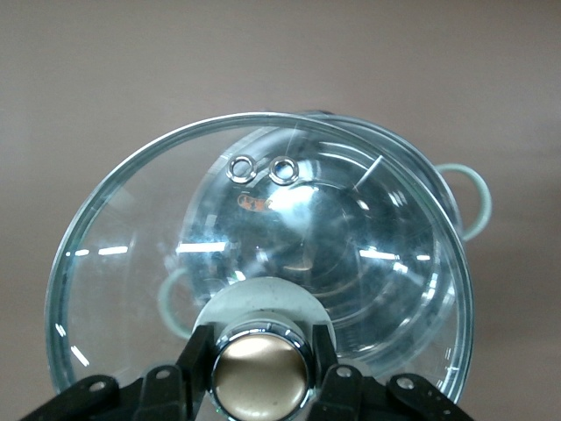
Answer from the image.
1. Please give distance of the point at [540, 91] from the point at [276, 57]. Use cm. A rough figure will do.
Around 31 cm.
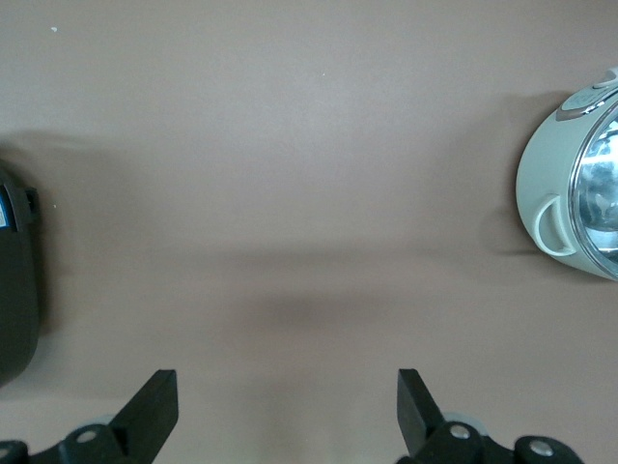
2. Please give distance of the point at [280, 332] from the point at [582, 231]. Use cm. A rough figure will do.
Around 42 cm.
